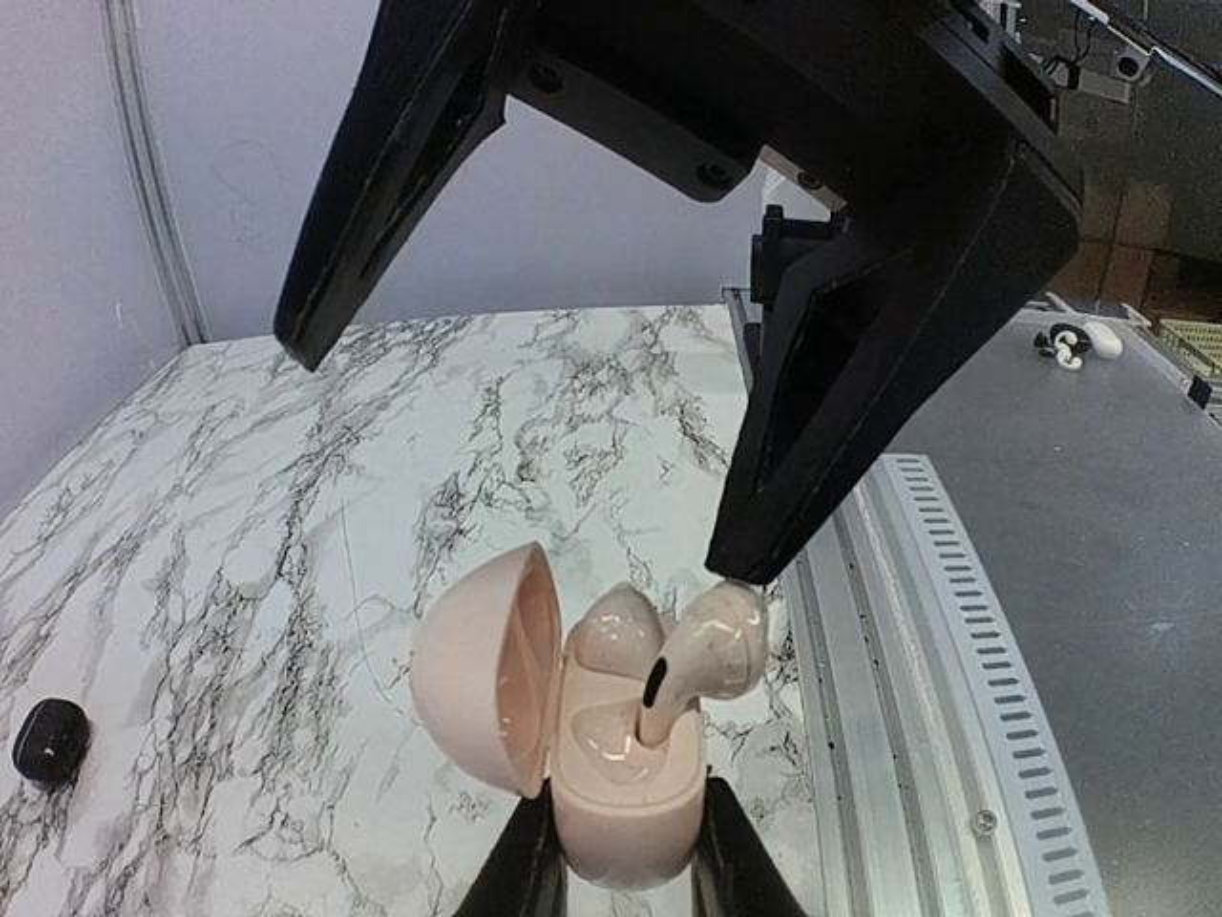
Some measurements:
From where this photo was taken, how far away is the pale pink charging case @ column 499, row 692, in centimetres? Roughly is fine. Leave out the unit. 7
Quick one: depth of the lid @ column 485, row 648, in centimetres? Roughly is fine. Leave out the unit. 7
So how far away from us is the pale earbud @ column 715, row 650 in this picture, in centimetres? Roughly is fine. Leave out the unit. 8
